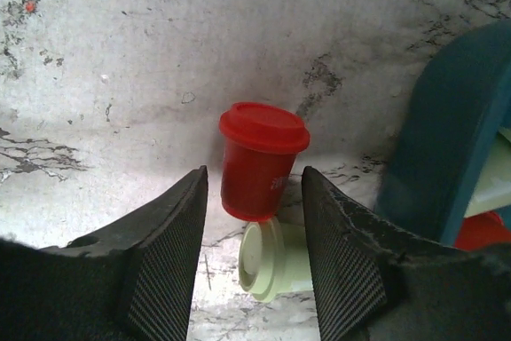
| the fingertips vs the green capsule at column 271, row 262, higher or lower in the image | higher |
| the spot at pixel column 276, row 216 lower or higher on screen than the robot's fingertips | lower |
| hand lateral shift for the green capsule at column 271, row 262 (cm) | 1.0 right |
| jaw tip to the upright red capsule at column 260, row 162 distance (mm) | 22 |
